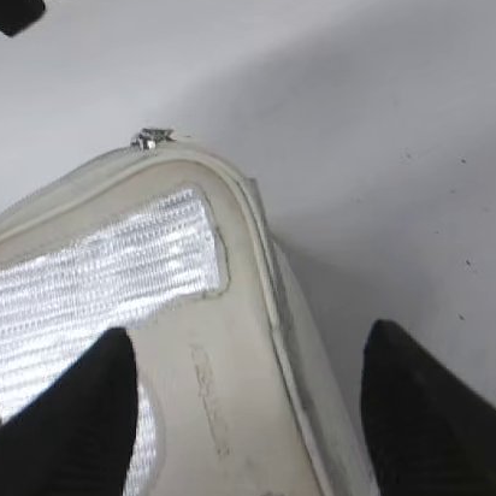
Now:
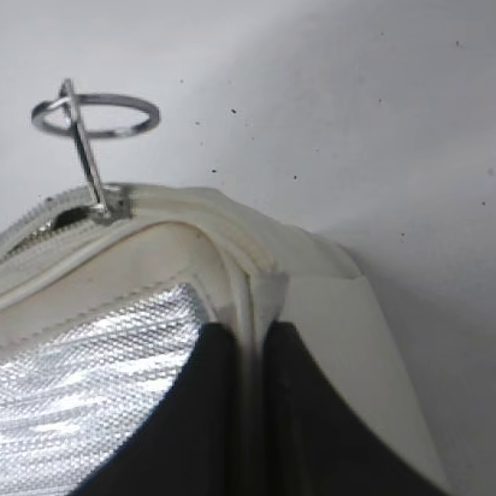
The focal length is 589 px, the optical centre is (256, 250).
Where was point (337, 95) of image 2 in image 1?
[265, 125]
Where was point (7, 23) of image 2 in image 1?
[9, 62]
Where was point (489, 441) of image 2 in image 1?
[363, 346]
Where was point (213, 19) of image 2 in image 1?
[178, 71]
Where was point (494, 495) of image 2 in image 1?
hidden
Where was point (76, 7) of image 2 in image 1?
[69, 55]
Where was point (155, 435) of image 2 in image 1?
on the gripper
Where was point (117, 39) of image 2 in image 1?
[102, 79]
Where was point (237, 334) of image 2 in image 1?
[240, 202]
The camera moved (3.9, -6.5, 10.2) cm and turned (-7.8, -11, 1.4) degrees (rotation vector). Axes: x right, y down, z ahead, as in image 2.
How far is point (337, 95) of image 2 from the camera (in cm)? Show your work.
Match in image 1: (265, 125)
Lens distortion: small
Corrected for the turn = (265, 125) rotated by (7.8, 11, -1.4) degrees = (378, 33)
Parallax in y = 33 - 95 = -62 px
Pixels from centre = 33 - 250 = -217 px
Depth = (focal length * move down - pixels from centre * move ahead) / parallax = (589 * (-6.5) - (-217) * 10.2) / (-62) = (-3828.5 - (-2213.4)) / (-62) = -1615.1 / (-62) = 26.0 cm
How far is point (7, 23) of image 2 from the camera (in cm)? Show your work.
Match in image 1: (9, 62)
Lens distortion: small
Corrected for the turn = (9, 62) rotated by (7.8, 11, -1.4) degrees = (119, -11)
Parallax in x = 119 - 7 = 112 px
Pixels from centre = 119 - 256 = -137 px
Depth = (focal length * move right - pixels from centre * move ahead) / parallax = (589 * 3.9 - (-137) * 10.2) / 112 = (2297.1 - (-1397.4)) / 112 = 3694.5 / 112 = 33.0 cm
